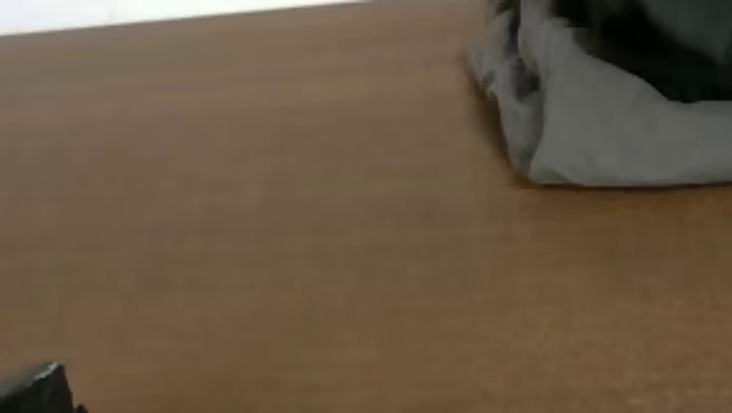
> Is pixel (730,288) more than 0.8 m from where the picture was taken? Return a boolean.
false
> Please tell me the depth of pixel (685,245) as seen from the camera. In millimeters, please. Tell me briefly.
From the lens, pixel (685,245) is about 350 mm away.
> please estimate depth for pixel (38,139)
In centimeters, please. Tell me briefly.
Looking through the camera, pixel (38,139) is about 50.8 cm away.
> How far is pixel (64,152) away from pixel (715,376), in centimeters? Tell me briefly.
The distance separating pixel (64,152) and pixel (715,376) is roughly 37.0 cm.
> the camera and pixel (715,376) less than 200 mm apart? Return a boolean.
false
